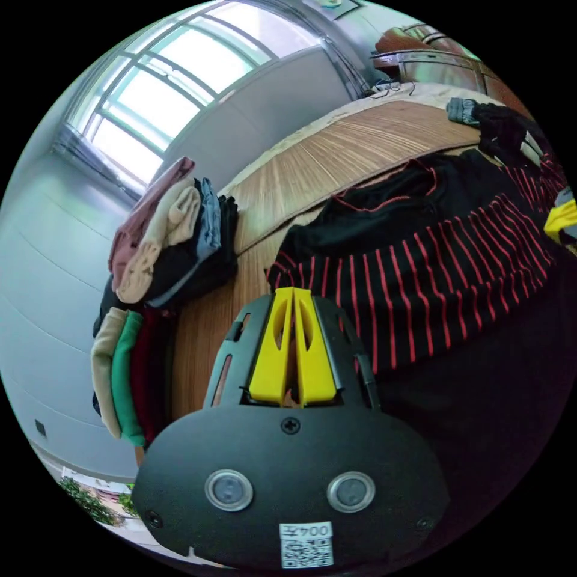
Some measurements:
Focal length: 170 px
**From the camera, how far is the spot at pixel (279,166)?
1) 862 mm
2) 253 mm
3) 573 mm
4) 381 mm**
3

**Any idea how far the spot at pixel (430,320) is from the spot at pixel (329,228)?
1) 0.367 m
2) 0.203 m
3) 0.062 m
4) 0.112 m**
2

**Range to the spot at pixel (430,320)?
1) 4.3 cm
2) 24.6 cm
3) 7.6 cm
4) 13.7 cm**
4

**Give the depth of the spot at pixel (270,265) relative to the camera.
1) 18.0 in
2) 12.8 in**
2

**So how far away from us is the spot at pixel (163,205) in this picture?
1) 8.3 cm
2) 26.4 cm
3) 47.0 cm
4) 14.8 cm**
2

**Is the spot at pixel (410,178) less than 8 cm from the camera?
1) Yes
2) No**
2

